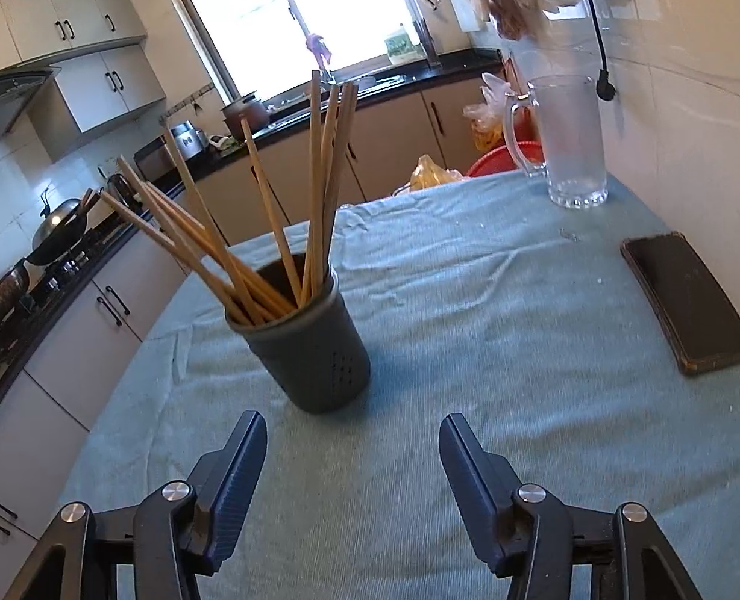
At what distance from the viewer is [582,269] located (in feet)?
0.99

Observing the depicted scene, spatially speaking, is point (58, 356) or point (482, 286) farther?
point (58, 356)

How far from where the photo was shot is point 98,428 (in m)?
0.36

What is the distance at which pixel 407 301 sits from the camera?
0.35 m

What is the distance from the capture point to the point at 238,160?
1.45 m

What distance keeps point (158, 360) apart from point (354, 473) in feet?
1.10

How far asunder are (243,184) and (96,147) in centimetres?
98.7

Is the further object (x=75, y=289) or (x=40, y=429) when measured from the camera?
(x=75, y=289)

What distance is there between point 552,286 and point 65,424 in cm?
116.7

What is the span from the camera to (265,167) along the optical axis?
1470 millimetres

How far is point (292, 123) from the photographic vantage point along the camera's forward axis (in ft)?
4.53

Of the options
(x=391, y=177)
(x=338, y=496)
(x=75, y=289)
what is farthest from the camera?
(x=391, y=177)

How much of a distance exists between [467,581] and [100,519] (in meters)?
0.18

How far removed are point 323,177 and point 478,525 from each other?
0.614ft

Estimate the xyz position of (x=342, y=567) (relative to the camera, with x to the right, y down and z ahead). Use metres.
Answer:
(-0.014, 0.159, 0.178)

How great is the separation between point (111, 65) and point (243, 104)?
31.77 inches

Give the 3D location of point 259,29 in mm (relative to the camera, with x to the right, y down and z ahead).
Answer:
(-581, -1513, 1579)

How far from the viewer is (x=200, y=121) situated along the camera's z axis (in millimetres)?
1822

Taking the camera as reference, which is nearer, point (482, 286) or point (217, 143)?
point (482, 286)

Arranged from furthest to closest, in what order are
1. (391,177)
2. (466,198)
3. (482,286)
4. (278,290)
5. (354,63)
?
1. (354,63)
2. (391,177)
3. (466,198)
4. (482,286)
5. (278,290)

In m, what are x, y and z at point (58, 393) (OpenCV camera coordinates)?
(-0.877, 0.250, 0.743)

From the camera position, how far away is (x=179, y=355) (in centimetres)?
41.6

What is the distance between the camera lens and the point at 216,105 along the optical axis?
1.77m
